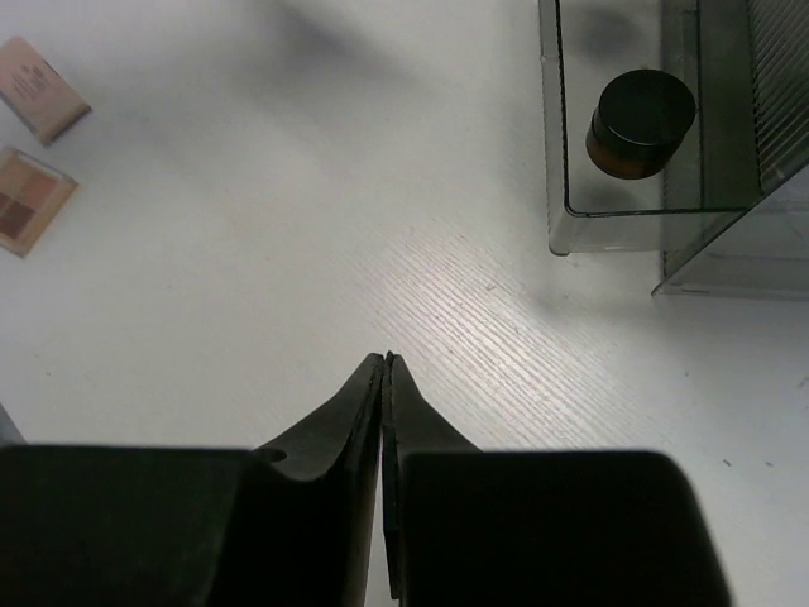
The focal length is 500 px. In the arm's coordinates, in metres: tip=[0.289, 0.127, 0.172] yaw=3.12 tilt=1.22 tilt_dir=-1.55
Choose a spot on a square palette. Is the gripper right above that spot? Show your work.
Square palette: pixel (34, 190)
Going straight down, the gripper lands at: (421, 425)
Offset right in the image ≈ -0.297 m
Offset up in the image ≈ 0.176 m
Image right, in the arm's axes = (cos(yaw), sin(yaw)) = (cos(3.12), sin(3.12)) = (-1.000, 0.022)
Image up, in the arm's axes = (-sin(yaw), cos(yaw)) = (-0.022, -1.000)
Move = offset right × image right + offset up × image up = -0.297 × (-1.000, 0.022) + 0.176 × (-0.022, -1.000) = (0.293, -0.183) m
New position = tip + move = (0.289, 0.127) + (0.293, -0.183) = (0.582, -0.056) m
Length of the move = √(0.293² + (-0.183)²) = 0.345 m
Lined up (within 0.02 m)? 0.345 ≥ 0.02, so no
